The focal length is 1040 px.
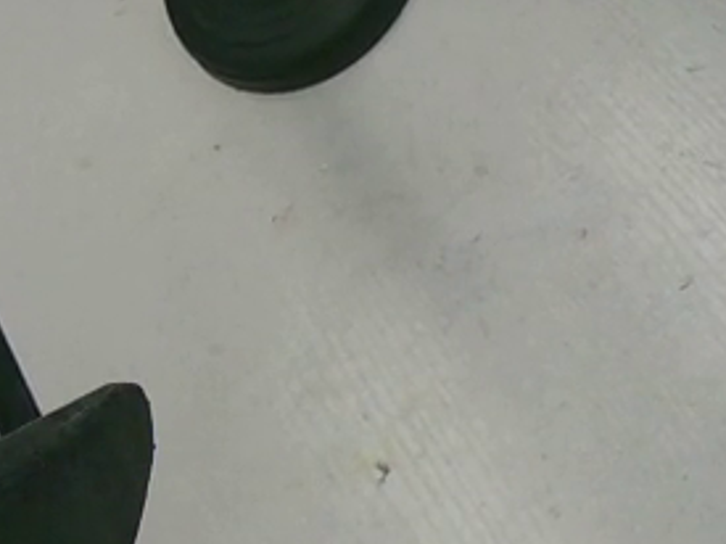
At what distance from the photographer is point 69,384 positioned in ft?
1.363

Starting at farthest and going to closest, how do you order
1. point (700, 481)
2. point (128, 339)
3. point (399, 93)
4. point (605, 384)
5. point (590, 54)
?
point (128, 339)
point (399, 93)
point (590, 54)
point (605, 384)
point (700, 481)

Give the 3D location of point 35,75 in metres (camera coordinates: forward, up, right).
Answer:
(0.465, 0.084, -0.139)

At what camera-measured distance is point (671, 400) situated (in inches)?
12.07

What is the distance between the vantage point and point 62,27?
0.465 meters

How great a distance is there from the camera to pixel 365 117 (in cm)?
38.2

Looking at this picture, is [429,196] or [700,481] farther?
[429,196]

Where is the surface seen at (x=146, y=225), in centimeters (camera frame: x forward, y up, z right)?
(41.6, 1.8, -8.3)

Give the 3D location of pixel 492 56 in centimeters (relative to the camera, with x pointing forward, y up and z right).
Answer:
(36.4, 7.6, 4.6)

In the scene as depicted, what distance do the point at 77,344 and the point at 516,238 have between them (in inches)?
7.15

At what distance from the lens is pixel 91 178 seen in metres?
0.436

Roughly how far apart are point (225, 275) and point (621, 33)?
16.7 centimetres

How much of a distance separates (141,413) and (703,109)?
234 millimetres

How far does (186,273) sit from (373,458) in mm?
108

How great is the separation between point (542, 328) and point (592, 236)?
34mm

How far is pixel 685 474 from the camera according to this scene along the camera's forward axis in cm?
30.0

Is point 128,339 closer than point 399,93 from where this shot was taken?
No

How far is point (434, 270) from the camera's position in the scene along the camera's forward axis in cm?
35.4

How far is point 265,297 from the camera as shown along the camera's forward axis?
383mm

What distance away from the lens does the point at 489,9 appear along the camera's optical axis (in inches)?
14.53

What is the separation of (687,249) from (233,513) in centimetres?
17.9

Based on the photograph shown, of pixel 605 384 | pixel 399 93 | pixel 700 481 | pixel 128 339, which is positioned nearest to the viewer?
pixel 700 481
